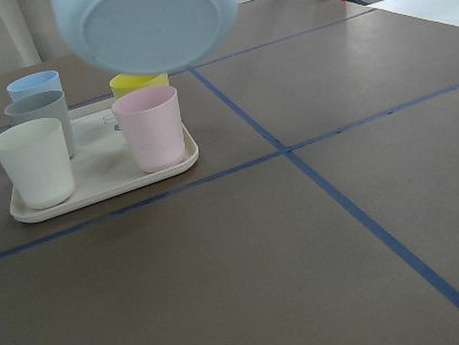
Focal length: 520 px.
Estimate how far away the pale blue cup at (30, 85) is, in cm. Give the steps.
Actual size ≈ 8.0 cm
Edges: (7, 90), (59, 79)
Size in pixels = √((59 − 7)² + (90 − 79)²) = 53 px
Depth = focal length × actual size ÷ size in pixels = 520 × 8.0 ÷ 53 = 78.5 cm
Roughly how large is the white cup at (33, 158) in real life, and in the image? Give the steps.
Actual size ≈ 10.0 cm
Edges: (22, 124), (49, 206)
Size in pixels = √((49 − 22)² + (206 − 124)²) = 86 px
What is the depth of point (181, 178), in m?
0.586
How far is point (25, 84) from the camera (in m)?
0.779
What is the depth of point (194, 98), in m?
0.811
